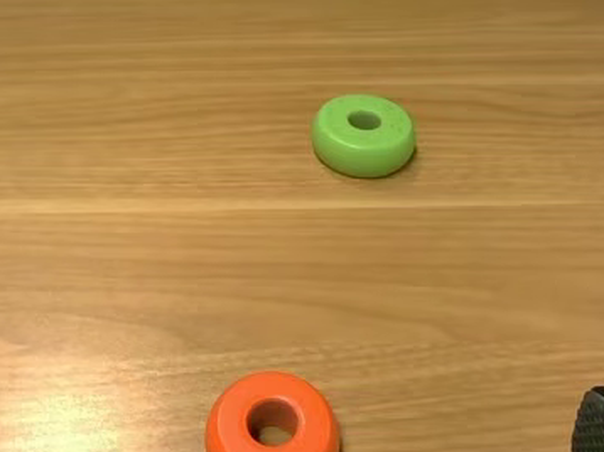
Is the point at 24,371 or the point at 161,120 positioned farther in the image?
the point at 161,120

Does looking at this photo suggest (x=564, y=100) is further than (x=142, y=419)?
Yes

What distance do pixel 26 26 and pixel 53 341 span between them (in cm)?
26.4

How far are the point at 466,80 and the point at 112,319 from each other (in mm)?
262

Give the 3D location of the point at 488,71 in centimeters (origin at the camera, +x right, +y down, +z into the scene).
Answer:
(11.5, -9.6, 41.6)

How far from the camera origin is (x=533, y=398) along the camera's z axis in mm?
250

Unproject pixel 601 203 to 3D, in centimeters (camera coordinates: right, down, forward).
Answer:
(14.6, -1.1, 33.2)

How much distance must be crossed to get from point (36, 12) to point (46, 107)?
0.12 meters

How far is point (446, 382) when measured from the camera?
25.2cm

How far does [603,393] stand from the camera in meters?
0.08

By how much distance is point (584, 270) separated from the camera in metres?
0.30

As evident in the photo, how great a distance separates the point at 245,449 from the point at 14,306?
0.393ft

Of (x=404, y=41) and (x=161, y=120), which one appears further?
(x=404, y=41)

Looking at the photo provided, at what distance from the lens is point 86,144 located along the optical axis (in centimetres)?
33.8

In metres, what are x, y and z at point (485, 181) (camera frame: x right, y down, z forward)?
(0.091, -0.023, 0.338)

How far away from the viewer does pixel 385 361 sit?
0.26 metres

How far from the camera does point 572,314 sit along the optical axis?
280mm

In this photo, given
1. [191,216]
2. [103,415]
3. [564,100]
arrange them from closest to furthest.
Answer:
[103,415], [191,216], [564,100]

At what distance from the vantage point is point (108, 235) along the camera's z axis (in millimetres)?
293

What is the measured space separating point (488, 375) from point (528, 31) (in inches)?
11.44

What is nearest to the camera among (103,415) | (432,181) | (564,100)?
(103,415)

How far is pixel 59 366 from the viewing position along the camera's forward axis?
0.798 feet

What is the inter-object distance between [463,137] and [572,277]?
0.340 ft
